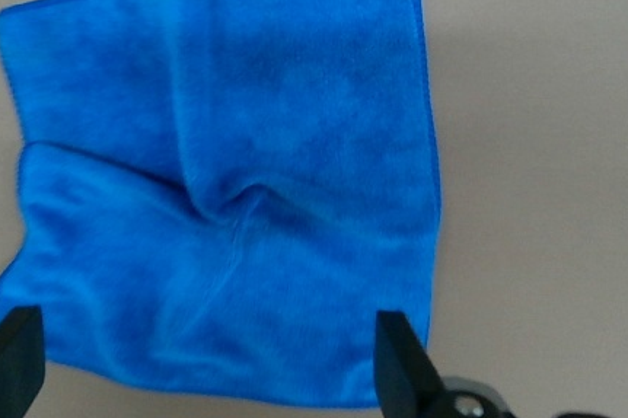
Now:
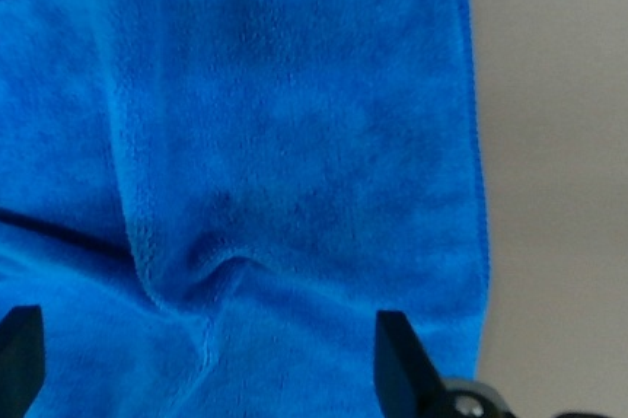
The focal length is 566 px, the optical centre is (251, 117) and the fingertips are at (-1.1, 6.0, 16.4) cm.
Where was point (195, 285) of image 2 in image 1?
[227, 202]
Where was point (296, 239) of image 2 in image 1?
[299, 174]
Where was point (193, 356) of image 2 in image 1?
[222, 259]
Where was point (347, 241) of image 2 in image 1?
[336, 176]
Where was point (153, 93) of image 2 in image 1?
[203, 61]
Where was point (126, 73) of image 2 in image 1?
[182, 48]
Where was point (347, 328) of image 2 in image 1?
[336, 244]
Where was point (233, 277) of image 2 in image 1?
[253, 199]
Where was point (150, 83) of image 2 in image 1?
[198, 56]
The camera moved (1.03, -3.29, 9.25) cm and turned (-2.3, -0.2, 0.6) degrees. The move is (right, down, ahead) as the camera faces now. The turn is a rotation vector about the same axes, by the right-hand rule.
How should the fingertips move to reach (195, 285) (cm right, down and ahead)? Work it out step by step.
Match in image 1: (227, 202)
Lens distortion: small
Corrected for the turn = (227, 202) rotated by (2.3, 0.2, -0.6) degrees = (230, 179)
Parallax in y = 179 − 285 = -106 px
Pixels from centre = 179 − 117 = 62 px
Depth = (focal length × move down − pixels from centre × move ahead) / parallax = (566 × (-3.29) − 62 × 9.25) / (-106) = (-1862.14 − 573.5) / (-106) = -2435.64 / (-106) = 23.0 cm
Right of the camera = (x − centre x) × depth / focal length = (195 − 251) × 23.0 / 566 = -2.3 cm
Down from the camera = (y − centre y) × depth / focal length = (285 − 117) × 23.0 / 566 = 6.8 cm
From the fingertips = (right, down, depth) − fingertips = (-2.3, 6.8, 23.0) − (-1.1, 6.0, 16.4) = (-1.2, 0.8, 6.6) cm
Is that point where the fingertips would close? no
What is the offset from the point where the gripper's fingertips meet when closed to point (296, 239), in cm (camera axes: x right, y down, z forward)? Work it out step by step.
Match in image 1: (299, 174)
Lens distortion: small
Corrected for the turn = (299, 174) rotated by (2.3, 0.2, -0.6) degrees = (301, 151)
Parallax in y = 151 − 239 = -88 px
Pixels from centre = 151 − 117 = 34 px
Depth = (focal length × move down − pixels from centre × move ahead) / parallax = (566 × (-3.29) − 34 × 9.25) / (-88) = (-1862.14 − 314.5) / (-88) = -2176.64 / (-88) = 24.7 cm
Right of the camera = (x − centre x) × depth / focal length = (296 − 251) × 24.7 / 566 = 2.0 cm
Down from the camera = (y − centre y) × depth / focal length = (239 − 117) × 24.7 / 566 = 5.3 cm
From the fingertips = (right, down, depth) − fingertips = (2.0, 5.3, 24.7) − (-1.1, 6.0, 16.4) = (3.1, -0.7, 8.3) cm
Is that point where the fingertips would close? no
